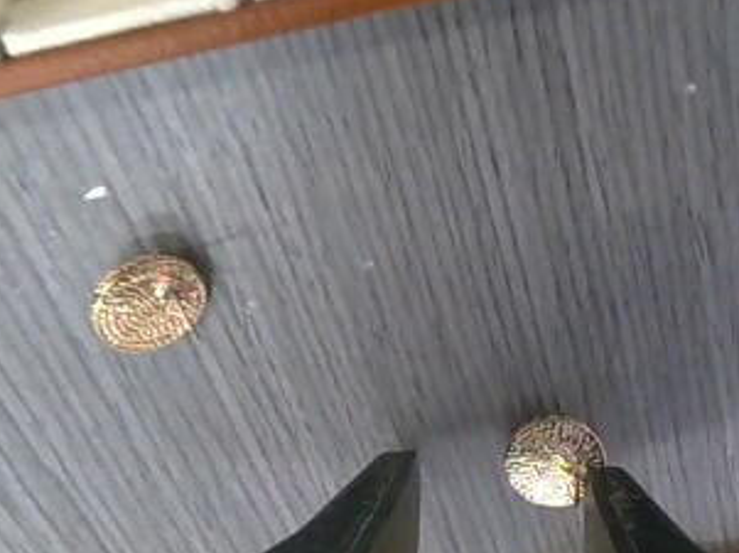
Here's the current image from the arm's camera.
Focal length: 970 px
(1) Give me the range from the camera to the round gold stud @ (148, 303). Use inches. A rough figure will do.
Solution: 5 inches
